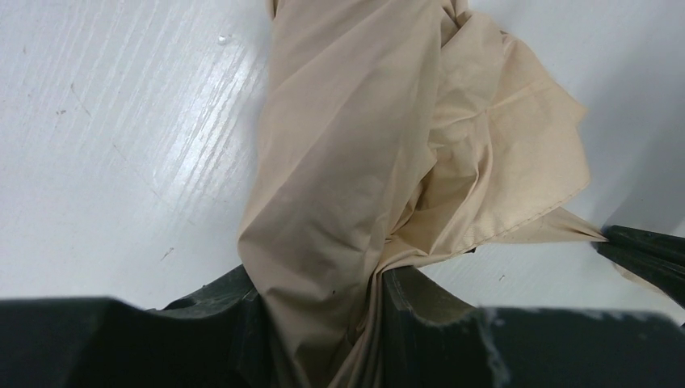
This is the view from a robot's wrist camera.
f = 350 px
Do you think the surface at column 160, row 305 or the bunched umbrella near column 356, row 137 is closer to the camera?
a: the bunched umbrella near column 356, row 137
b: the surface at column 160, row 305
a
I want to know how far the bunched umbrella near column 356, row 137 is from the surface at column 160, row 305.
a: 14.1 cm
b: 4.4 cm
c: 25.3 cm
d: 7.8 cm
a
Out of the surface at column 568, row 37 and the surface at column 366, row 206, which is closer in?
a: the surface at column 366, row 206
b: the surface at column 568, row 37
a
